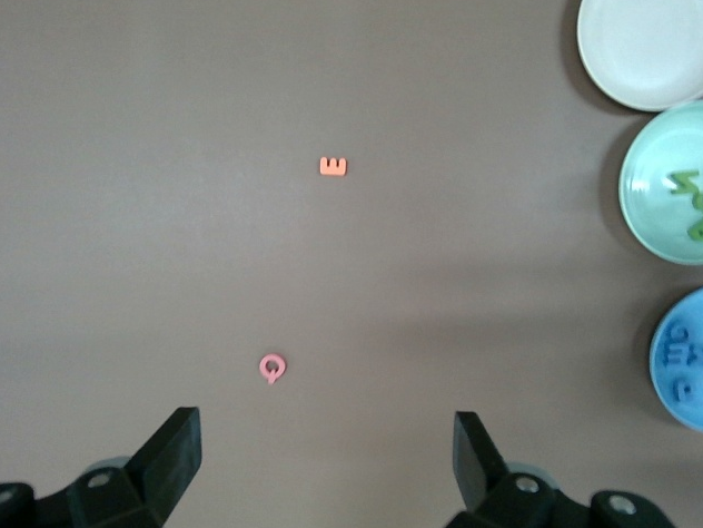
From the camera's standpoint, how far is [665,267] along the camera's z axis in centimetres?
56.3

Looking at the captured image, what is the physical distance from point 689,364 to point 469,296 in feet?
1.008

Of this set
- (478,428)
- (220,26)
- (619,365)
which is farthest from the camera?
(619,365)

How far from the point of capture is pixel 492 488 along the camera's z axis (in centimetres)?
11.0

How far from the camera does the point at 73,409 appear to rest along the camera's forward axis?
575 mm

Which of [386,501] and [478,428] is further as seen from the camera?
[386,501]

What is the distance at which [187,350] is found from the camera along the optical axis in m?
0.570

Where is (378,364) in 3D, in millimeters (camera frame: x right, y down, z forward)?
(36, 134, 572)

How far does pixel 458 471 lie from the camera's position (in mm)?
142

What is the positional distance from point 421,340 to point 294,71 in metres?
0.380

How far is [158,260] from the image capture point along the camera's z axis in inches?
22.05

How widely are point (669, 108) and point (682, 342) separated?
0.987 feet

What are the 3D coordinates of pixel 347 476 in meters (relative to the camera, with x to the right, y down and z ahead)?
(-0.005, 0.290, 0.583)

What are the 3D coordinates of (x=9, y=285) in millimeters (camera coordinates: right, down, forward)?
(-447, 28, 562)

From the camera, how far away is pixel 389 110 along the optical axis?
54.6cm

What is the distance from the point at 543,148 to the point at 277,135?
34.0cm

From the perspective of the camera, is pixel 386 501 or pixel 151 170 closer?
pixel 151 170

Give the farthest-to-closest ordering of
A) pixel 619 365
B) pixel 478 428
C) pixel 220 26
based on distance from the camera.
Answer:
pixel 619 365 > pixel 220 26 > pixel 478 428

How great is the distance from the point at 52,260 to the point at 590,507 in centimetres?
64.4

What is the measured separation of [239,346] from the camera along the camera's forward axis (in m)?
0.569

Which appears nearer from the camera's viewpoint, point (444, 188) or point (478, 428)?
point (478, 428)

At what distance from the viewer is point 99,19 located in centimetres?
53.7

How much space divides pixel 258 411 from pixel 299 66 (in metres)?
0.451
